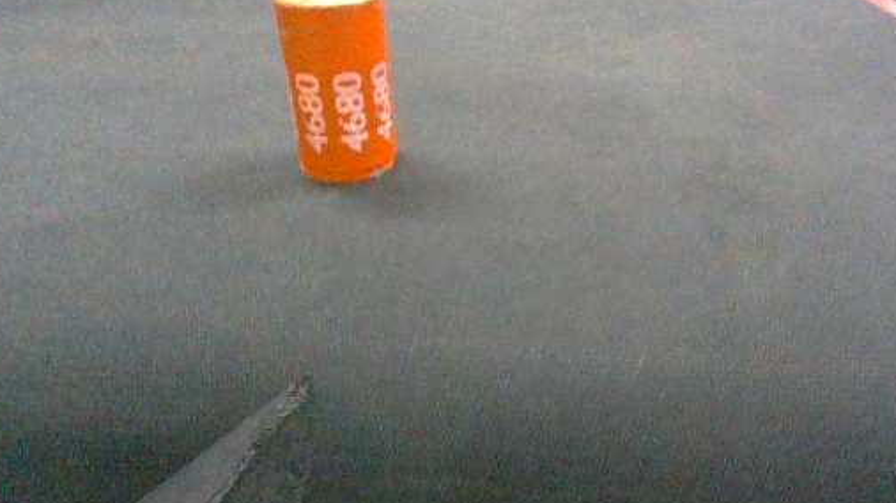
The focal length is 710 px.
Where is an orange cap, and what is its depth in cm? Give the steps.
Pixel: (328, 18)
Edges: (289, 88), (389, 71)
Size in the image = √((389 − 289)² + (88 − 71)²) = 101 px
True size ≈ 4.2 cm
Depth = focal length × true size / size in the image = 710 × 4.2 / 101 = 29.5 cm
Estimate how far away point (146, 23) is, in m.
0.567
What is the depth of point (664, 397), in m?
0.226
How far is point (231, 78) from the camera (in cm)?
44.8
